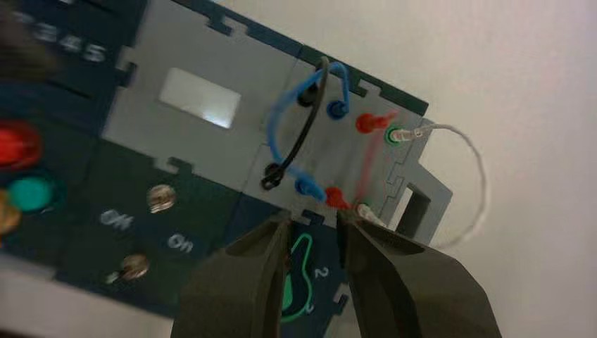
Measured from the camera, the point at (255, 136) is 0.20 m away.
The camera is separated from the point at (196, 254) by 0.21 m.
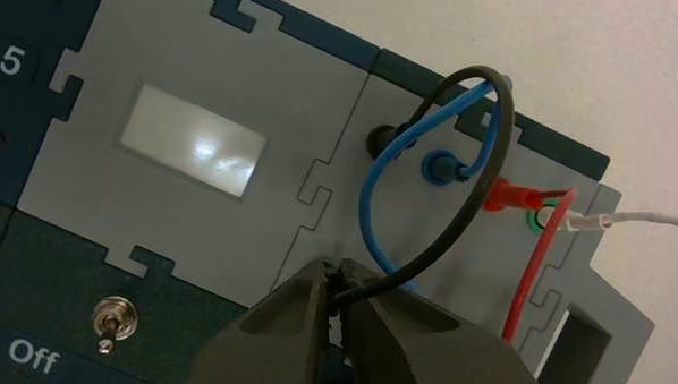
Measured from the camera, the point at (234, 357) is 0.08 m away.
The camera is separated from the point at (181, 224) by 0.17 m.
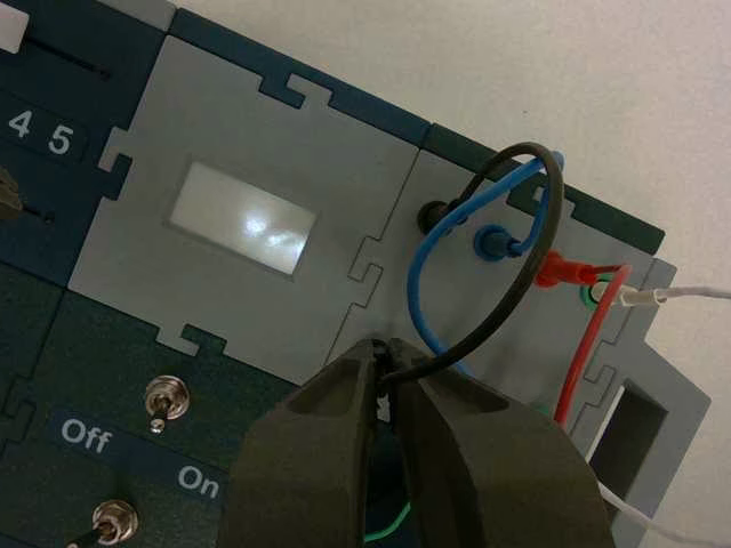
Measured from the camera, the point at (457, 142) is 0.18 m away.
The camera is separated from the point at (213, 420) by 0.18 m.
